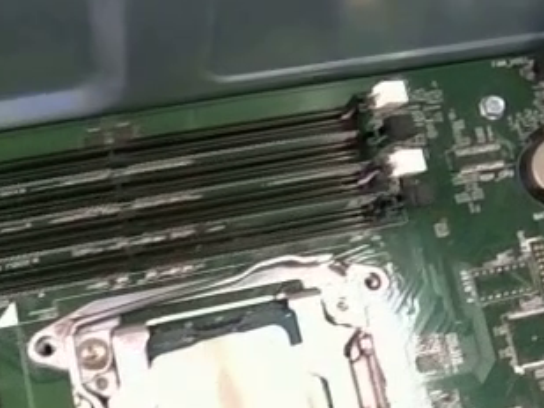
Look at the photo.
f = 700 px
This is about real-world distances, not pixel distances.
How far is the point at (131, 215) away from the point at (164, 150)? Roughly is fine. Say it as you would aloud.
Twenty-one millimetres.
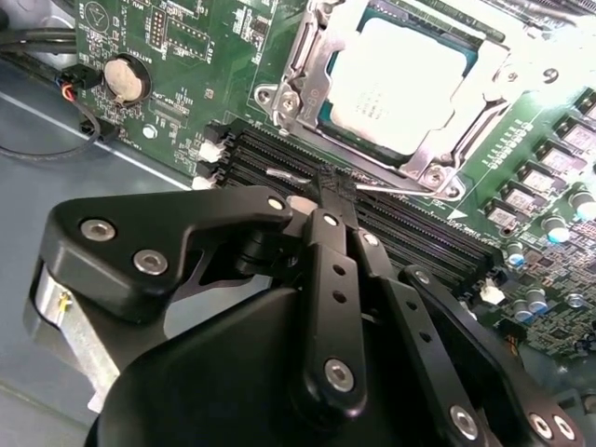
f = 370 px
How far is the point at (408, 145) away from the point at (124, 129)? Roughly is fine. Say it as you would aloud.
One hundred forty-eight millimetres.
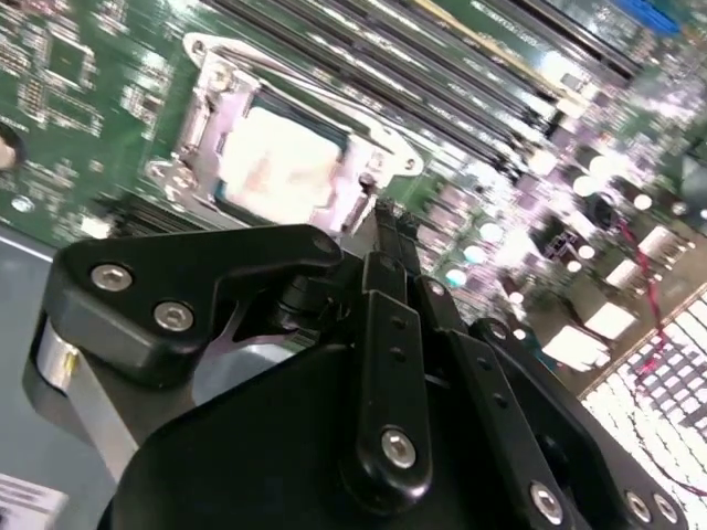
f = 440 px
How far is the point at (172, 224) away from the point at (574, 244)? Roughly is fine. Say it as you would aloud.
One hundred eighty millimetres.
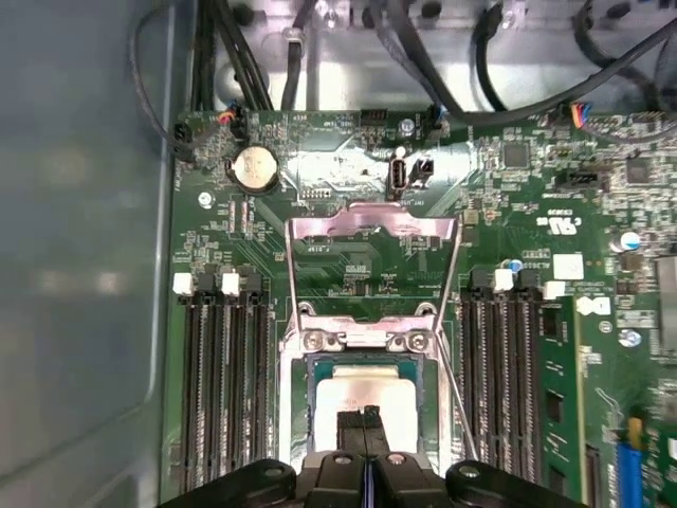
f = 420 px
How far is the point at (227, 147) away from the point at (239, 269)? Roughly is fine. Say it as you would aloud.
Fifty-nine millimetres.
